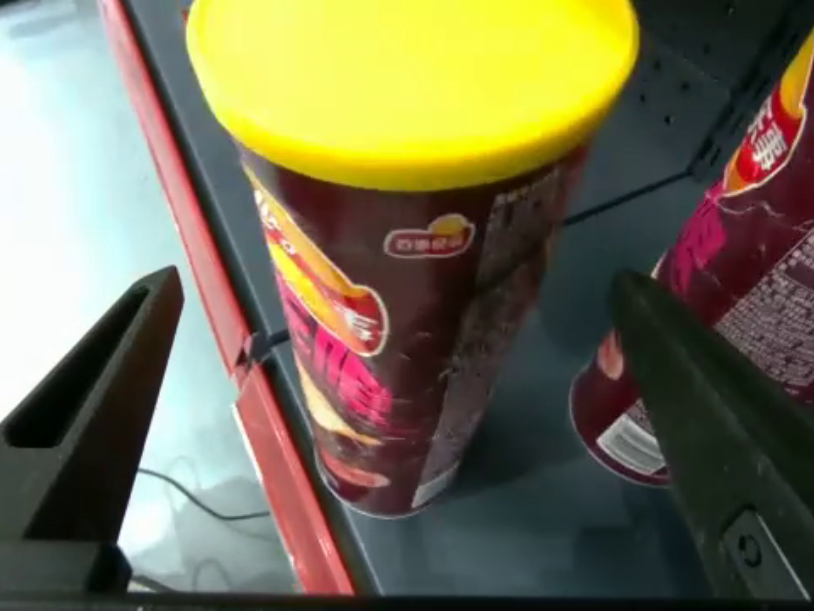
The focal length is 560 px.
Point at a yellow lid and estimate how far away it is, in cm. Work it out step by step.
Pixel: (387, 94)
Opposite edges: (206, 95), (614, 95)
Size in pixels = 614 − 206 = 408 px
True size ≈ 5.4 cm
Distance from the camera = focal length × true size ÷ size in pixels = 560 × 5.4 ÷ 408 = 7.4 cm
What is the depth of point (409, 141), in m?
0.068
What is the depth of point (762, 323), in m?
0.144
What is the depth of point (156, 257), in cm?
138.3
